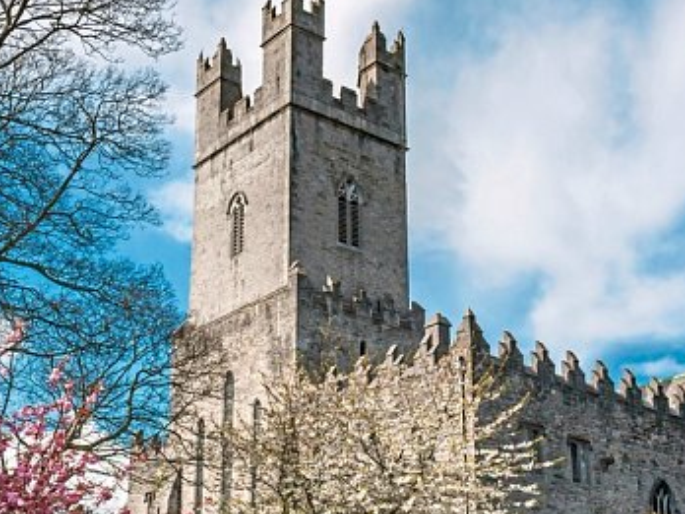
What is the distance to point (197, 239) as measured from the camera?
42.3m

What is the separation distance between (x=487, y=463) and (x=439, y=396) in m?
2.26

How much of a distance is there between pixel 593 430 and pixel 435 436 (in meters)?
9.24

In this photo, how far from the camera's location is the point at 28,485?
40.9 feet

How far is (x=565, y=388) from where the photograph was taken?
3184 cm

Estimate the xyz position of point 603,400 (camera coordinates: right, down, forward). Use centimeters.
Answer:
(799, 445, 3283)

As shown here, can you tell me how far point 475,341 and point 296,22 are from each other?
17.6 meters

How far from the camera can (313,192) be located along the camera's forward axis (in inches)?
1562

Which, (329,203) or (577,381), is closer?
(577,381)

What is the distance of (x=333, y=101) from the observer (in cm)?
4175

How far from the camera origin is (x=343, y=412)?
24228mm

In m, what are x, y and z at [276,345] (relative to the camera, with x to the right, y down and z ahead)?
(-2.06, 2.77, 32.58)

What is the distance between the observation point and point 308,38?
1644 inches

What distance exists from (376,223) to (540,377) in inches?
481

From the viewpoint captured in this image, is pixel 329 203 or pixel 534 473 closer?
pixel 534 473

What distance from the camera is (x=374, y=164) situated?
42.4 m

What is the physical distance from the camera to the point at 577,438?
3162cm

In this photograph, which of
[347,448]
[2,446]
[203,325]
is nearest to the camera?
[2,446]

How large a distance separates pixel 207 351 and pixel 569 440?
12.3 m

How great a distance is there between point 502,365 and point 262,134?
16079 millimetres

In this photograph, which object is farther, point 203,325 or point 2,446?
point 203,325

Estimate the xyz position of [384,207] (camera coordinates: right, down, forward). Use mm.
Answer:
(1634, -1913, 41975)

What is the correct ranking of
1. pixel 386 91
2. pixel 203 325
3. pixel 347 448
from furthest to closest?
pixel 386 91, pixel 203 325, pixel 347 448
